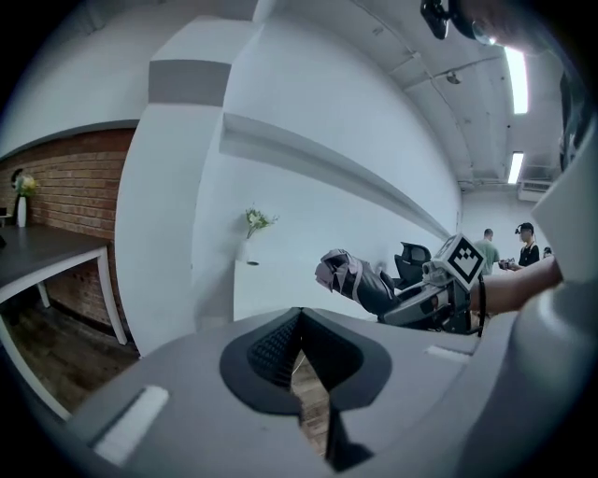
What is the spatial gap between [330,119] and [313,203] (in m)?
0.554

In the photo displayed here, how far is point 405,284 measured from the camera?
1038 millimetres

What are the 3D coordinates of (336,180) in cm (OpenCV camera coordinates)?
(26.9, -41.1, 94.7)

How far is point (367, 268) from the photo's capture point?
21.9 cm

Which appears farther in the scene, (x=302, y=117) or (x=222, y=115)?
(x=302, y=117)

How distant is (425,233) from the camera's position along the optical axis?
5.650ft

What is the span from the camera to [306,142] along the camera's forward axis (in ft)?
2.306

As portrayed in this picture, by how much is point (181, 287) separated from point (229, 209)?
1.469ft

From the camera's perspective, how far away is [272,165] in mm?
760

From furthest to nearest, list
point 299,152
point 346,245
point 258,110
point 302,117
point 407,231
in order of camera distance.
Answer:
point 407,231 → point 346,245 → point 299,152 → point 302,117 → point 258,110

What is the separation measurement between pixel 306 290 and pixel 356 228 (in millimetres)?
762

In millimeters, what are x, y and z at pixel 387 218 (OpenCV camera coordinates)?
(862, -188, 1243)

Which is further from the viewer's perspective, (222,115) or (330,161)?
(330,161)

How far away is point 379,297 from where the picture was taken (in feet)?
0.642

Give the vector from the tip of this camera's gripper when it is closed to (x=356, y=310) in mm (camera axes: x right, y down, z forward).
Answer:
(181, 186, 307)

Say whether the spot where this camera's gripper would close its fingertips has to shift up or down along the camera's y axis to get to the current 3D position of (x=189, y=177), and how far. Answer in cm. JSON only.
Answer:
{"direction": "up", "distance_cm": 29.7}

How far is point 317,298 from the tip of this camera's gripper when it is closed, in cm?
39.9

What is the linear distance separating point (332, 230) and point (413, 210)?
51.03 inches

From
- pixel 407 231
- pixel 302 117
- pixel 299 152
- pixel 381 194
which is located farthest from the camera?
pixel 407 231

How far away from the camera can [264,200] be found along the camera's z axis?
77.5 centimetres

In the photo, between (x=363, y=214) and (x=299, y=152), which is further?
(x=363, y=214)

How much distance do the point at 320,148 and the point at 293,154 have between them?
0.558 ft

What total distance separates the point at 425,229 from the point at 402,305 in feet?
7.637

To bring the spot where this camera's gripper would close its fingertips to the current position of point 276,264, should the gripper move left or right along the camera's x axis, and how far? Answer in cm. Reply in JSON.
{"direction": "left", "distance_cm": 14.0}

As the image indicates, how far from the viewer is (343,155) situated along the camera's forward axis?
0.767 meters

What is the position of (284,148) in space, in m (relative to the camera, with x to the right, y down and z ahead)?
(-0.088, -0.543, 0.771)

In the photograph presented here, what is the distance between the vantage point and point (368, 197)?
1.098m
